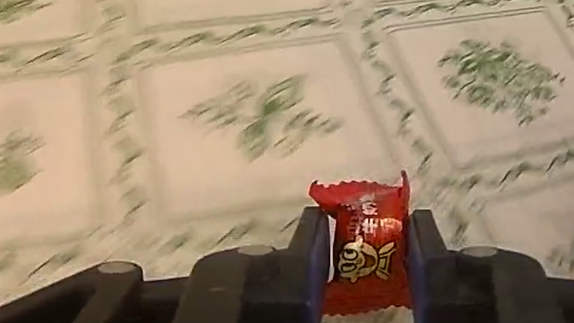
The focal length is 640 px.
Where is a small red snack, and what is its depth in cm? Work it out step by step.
Position in the image: (370, 212)
Edges: (358, 180), (373, 311)
Span in the image = √((373 - 358)² + (311 - 180)²) = 132 px
Physical span ≈ 2.8 cm
Distance from the camera = focal length · physical span / span in the image = 640 · 2.8 / 132 = 13.6 cm
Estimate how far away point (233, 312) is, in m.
0.080
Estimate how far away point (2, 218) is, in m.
0.165
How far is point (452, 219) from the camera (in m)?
0.193
